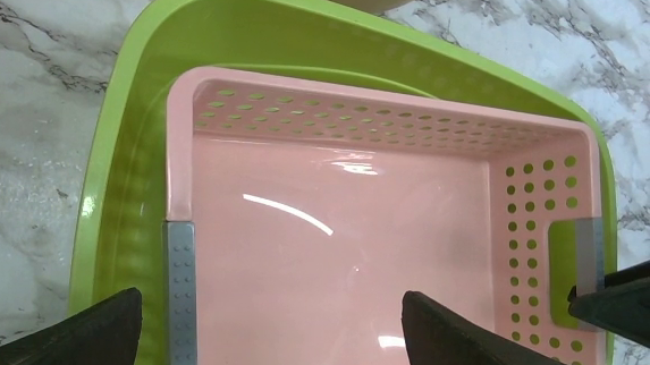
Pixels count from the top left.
Operator: Left or right: where is the pink perforated basket located at 330,198 relative to the jaws?
A. right B. left
Robot: A
Operator: fingertips to the green tray located at 220,20 under 30 centimeters?
A. Yes B. No
Robot: A
Operator: If we only count the gripper's forward direction, how far is the pink perforated basket located at 330,198 from the fingertips?
A. 68.4 centimeters B. 31.2 centimeters C. 14.2 centimeters D. 6.5 centimeters
Robot: C
